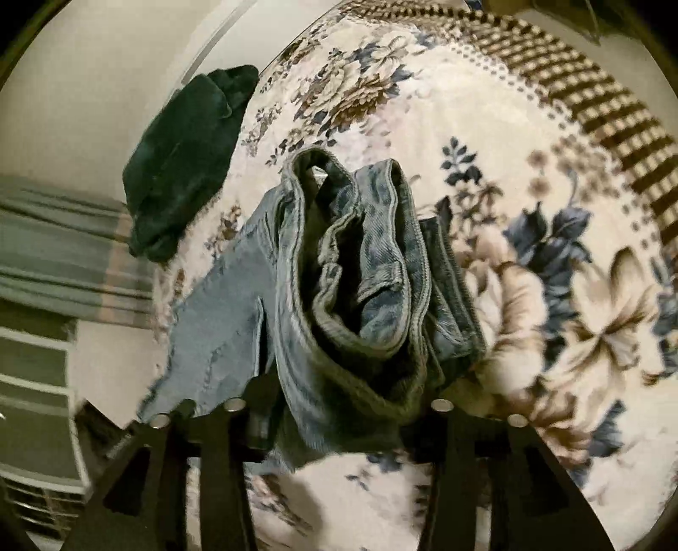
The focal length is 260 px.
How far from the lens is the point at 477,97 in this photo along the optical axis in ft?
0.78

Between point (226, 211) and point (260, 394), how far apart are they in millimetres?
643

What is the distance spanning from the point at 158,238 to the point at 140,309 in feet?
2.14

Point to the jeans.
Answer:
[356,271]

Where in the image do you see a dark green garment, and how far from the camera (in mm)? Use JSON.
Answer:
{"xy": [182, 161], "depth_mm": 724}

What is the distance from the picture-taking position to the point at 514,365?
0.602 ft

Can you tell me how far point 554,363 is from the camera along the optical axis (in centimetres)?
16.0

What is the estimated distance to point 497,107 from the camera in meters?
0.22

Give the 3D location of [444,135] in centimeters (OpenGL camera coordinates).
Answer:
(13.2, 18.7, -26.5)

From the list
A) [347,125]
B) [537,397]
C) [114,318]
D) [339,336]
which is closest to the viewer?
[339,336]

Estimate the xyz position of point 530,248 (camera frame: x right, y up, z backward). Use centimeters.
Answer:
(17.8, 3.5, -19.1)

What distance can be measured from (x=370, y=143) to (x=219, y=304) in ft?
0.99

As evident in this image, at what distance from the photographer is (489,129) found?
0.23 meters

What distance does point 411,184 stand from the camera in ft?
0.95

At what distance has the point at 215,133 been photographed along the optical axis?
2.460ft

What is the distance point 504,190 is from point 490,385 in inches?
7.45

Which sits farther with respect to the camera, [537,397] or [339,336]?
[537,397]

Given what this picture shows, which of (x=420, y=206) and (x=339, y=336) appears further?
(x=420, y=206)

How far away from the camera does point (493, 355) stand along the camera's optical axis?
0.20m
